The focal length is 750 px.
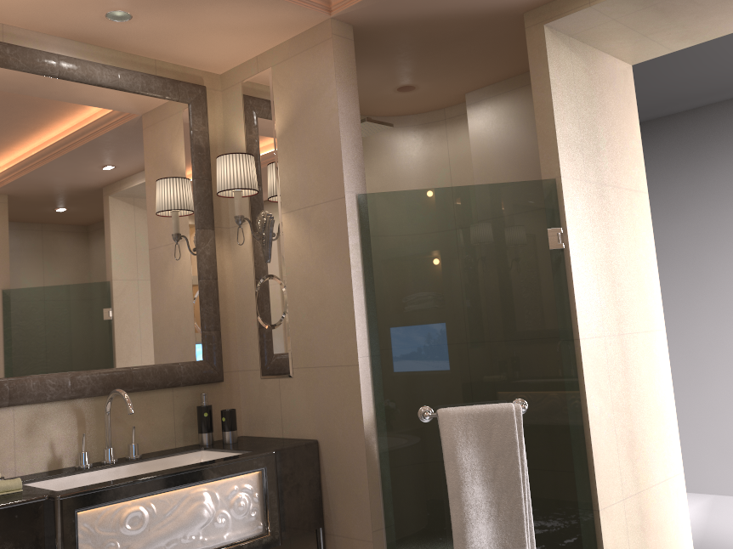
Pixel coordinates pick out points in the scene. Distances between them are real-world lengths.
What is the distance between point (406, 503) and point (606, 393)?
315 cm

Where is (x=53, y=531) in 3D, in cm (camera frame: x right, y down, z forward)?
(-90, 74, 216)

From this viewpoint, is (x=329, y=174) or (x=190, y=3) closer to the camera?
(x=190, y=3)

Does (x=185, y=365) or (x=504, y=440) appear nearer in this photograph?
(x=504, y=440)

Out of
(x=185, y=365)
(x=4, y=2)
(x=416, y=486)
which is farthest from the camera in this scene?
(x=416, y=486)

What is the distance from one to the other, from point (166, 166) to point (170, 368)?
2.77ft

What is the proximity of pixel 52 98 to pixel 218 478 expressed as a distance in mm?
1553

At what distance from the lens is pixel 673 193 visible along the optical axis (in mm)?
5401

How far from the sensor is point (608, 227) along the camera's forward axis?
10.5 ft

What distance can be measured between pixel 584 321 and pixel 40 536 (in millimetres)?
2021

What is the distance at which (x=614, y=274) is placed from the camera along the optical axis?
3174mm

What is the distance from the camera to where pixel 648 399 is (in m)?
3.26

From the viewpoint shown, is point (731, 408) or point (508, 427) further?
point (731, 408)

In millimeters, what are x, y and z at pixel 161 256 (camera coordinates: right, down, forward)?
(-845, -76, 3095)

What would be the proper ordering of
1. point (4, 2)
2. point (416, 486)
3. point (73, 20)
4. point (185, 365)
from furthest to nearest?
1. point (416, 486)
2. point (185, 365)
3. point (73, 20)
4. point (4, 2)

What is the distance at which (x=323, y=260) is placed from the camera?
117 inches

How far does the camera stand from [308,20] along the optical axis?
2952mm

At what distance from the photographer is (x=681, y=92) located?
489cm

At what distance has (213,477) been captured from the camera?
2.54m

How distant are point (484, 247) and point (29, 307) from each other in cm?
437

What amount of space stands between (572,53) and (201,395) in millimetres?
2098

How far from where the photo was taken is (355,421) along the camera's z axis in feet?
9.31

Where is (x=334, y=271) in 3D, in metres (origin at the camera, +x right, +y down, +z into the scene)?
(-0.12, -0.01, 2.92)
